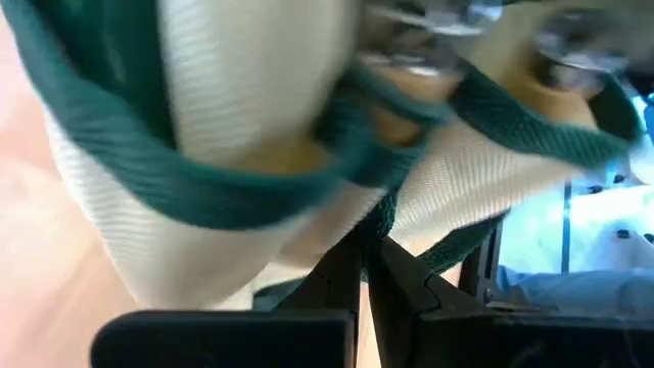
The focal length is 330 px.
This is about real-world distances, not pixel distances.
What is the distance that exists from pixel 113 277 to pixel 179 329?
0.115 m

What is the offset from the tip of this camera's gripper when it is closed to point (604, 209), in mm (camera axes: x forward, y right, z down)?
(2069, 1815, 125)

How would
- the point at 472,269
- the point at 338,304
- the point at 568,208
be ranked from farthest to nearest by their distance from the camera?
the point at 568,208
the point at 472,269
the point at 338,304

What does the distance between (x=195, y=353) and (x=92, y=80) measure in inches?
2.87

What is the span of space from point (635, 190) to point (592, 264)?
1026 millimetres

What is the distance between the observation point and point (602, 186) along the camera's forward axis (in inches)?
88.11

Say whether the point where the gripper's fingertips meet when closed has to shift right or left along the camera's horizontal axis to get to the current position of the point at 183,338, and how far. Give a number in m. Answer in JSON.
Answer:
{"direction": "left", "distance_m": 0.026}

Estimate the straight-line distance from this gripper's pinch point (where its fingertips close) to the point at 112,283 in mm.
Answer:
96

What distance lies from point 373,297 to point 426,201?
37 millimetres

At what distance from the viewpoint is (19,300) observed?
112mm

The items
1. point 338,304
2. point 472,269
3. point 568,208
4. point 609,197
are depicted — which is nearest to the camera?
point 338,304

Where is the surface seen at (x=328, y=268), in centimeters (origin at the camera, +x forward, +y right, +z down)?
(7.6, 0.0, 1.8)

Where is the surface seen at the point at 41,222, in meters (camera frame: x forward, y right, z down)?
(0.119, -0.105, 0.013)

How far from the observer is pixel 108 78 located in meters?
0.078

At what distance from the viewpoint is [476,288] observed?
225mm

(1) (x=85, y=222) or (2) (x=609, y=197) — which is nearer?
(1) (x=85, y=222)

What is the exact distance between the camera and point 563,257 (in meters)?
1.840

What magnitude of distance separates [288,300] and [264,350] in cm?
2.7

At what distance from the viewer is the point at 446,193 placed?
0.107 metres

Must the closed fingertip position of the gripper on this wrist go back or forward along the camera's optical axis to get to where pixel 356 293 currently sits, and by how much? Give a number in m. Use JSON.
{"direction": "back", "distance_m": 0.044}

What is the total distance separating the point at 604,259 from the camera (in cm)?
202.7

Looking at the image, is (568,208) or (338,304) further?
(568,208)

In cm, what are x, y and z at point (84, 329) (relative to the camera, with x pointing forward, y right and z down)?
(11.8, -8.9, 5.1)

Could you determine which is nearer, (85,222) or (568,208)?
(85,222)

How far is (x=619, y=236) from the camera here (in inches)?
86.46

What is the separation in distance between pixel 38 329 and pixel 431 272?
132mm

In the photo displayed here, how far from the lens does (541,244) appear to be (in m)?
1.765
